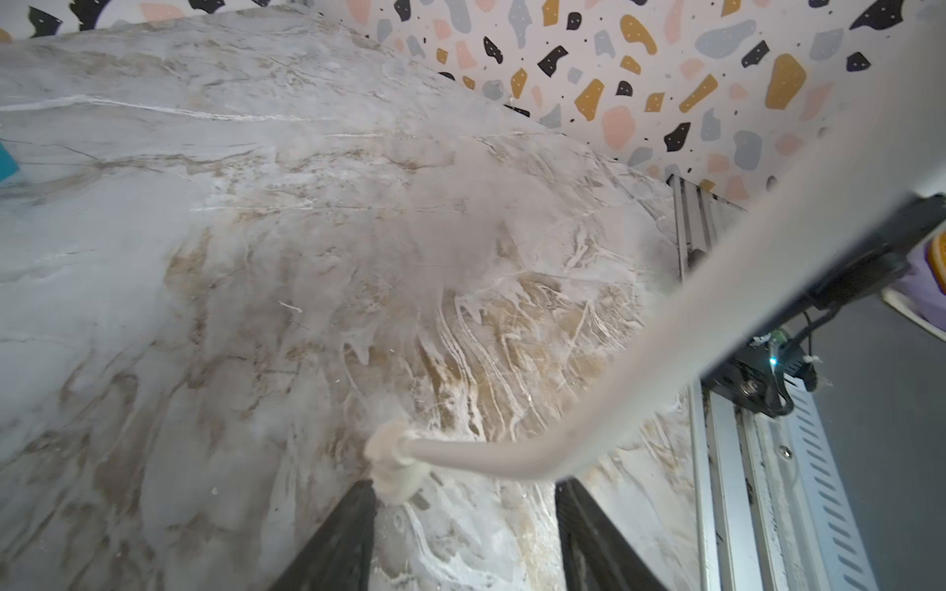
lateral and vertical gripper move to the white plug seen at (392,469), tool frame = 0.042 m to the left, 0.074 m down
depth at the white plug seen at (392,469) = 0.189 m
